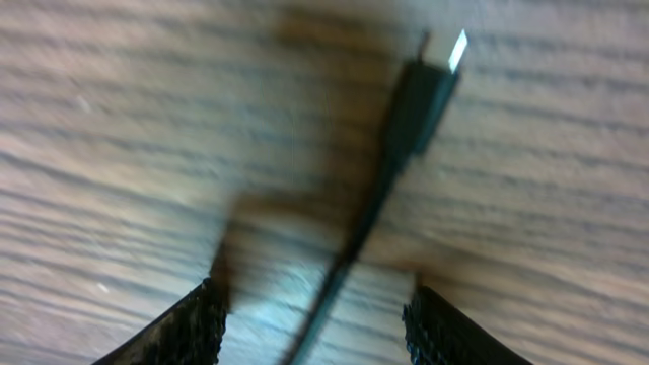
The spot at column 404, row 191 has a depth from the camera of 88 mm.
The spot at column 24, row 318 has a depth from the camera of 108 mm.
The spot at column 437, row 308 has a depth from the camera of 78 mm.
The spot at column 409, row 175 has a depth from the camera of 86 mm.
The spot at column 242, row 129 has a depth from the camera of 85 mm.
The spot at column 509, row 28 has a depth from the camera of 74 mm.
